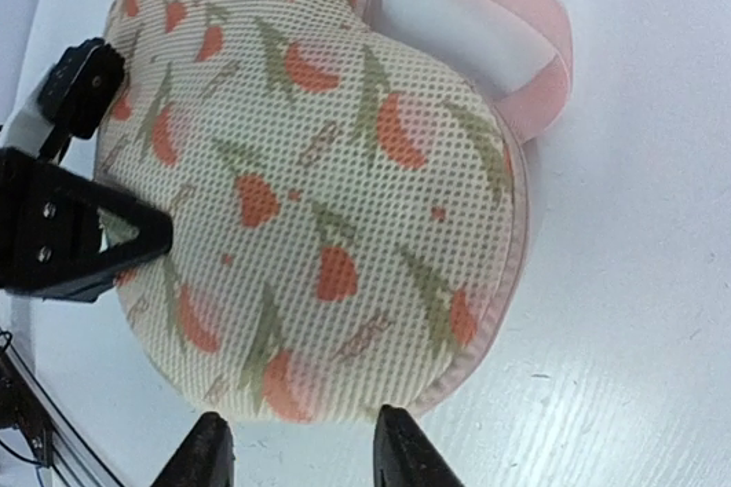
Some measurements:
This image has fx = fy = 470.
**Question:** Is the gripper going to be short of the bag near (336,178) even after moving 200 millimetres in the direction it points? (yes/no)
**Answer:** No

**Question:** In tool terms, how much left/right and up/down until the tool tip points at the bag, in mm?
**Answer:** 12 millimetres to the right, 18 millimetres up

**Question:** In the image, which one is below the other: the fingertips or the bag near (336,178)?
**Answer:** The fingertips

